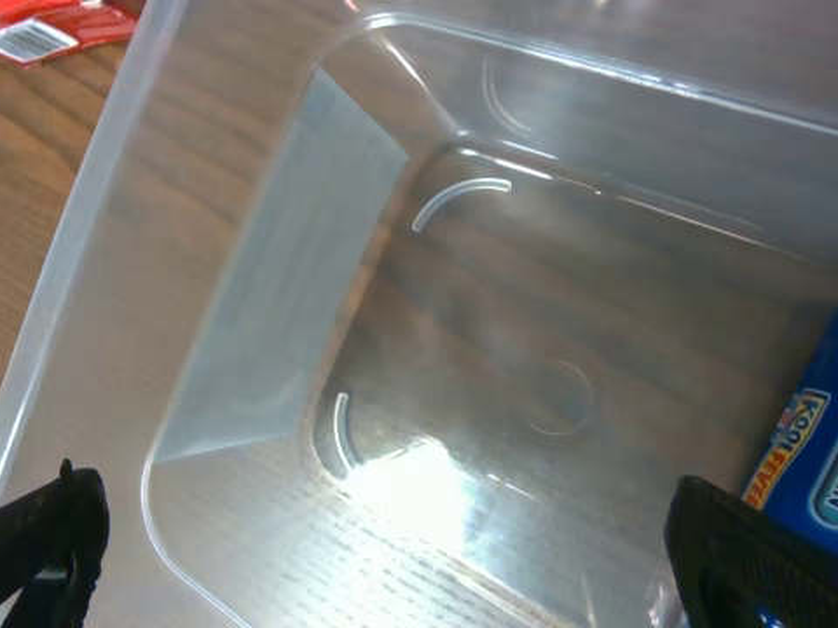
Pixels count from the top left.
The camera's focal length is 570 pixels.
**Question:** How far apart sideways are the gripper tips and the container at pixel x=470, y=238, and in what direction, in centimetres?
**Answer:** 2.4 centimetres right

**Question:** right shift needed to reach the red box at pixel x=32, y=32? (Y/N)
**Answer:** N

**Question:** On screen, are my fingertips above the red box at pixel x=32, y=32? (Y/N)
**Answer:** N

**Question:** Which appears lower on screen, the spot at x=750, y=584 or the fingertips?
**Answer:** the spot at x=750, y=584

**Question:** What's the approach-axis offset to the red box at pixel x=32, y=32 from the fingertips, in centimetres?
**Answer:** 14.5 centimetres

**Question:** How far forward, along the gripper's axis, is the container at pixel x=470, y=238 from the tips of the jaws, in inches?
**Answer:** 3.4 inches

